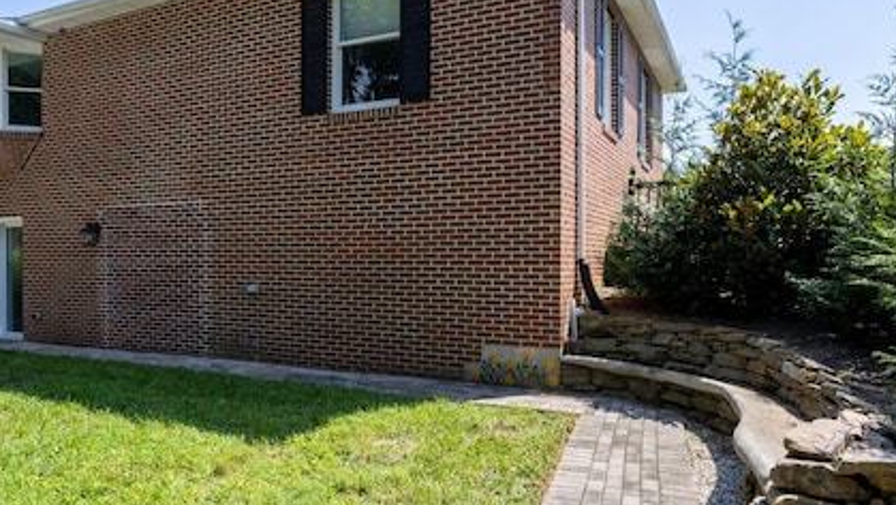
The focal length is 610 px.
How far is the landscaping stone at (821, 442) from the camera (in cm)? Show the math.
Opposite edges: (785, 433), (855, 439)
Physical size ≈ 32.0 cm
Size in pixels = √((855 - 785)² + (439 - 433)²) = 70 px
Distance from the camera = focal length · physical size / size in pixels = 610 · 32.0 / 70 = 278.9 cm
